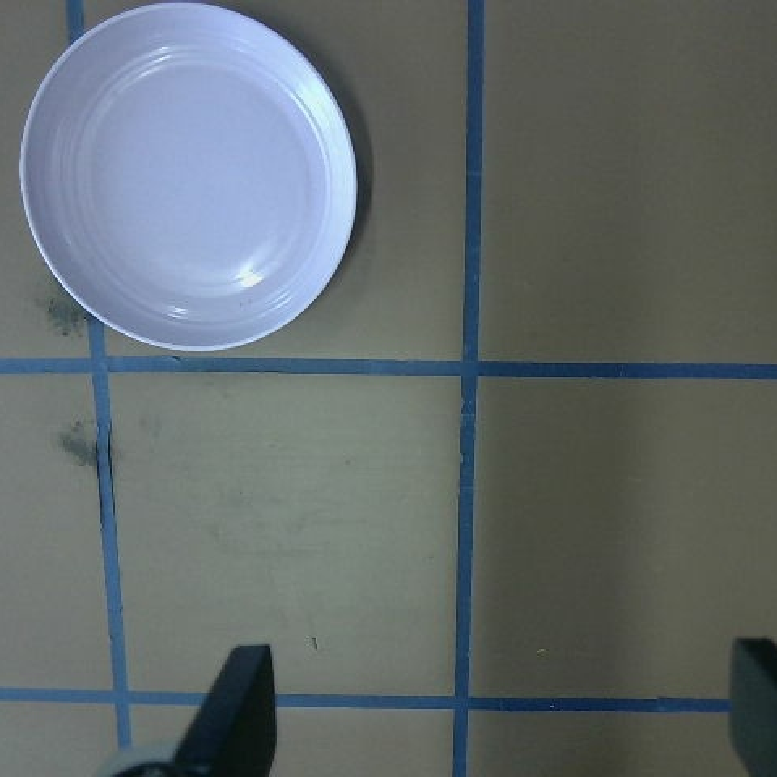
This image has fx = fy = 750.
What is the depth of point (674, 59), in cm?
44.6
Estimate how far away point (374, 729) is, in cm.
52.8
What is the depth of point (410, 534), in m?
0.502
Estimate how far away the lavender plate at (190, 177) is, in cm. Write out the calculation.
Physical size ≈ 19.7 cm
Opposite edges: (20, 176), (356, 176)
Size in pixels = 356 − 20 = 336 px
Depth = focal length × physical size ÷ size in pixels = 750 × 19.7 ÷ 336 = 44.0 cm
